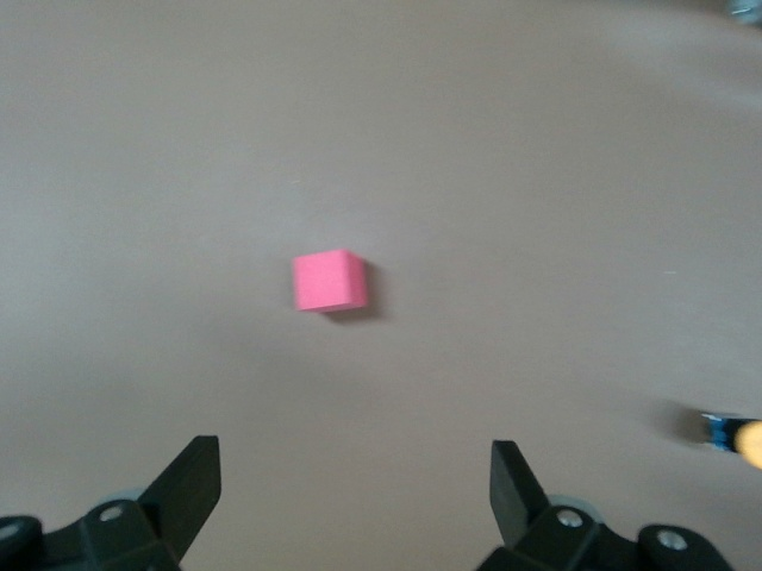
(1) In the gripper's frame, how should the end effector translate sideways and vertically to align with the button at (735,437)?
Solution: 31.9cm to the right and 8.8cm down
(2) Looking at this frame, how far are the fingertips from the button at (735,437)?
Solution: 40.5cm
